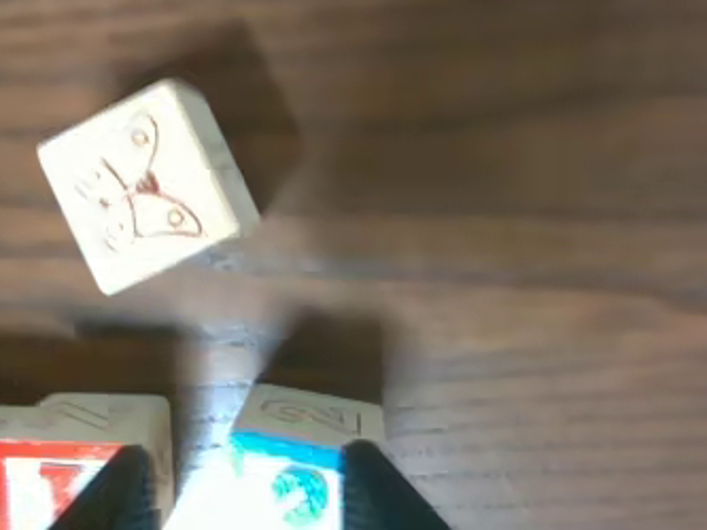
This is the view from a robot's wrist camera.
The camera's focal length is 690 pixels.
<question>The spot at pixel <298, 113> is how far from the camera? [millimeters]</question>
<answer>149 millimeters</answer>
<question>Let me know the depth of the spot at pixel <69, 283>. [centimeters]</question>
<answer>15.4 centimeters</answer>
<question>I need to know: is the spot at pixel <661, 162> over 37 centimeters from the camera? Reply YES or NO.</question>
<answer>NO</answer>
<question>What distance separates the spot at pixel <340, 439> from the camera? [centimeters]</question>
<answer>13.3 centimeters</answer>
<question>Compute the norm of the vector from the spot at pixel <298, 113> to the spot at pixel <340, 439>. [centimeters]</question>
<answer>6.9 centimeters</answer>
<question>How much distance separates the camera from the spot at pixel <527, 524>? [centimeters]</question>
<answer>16.0 centimeters</answer>
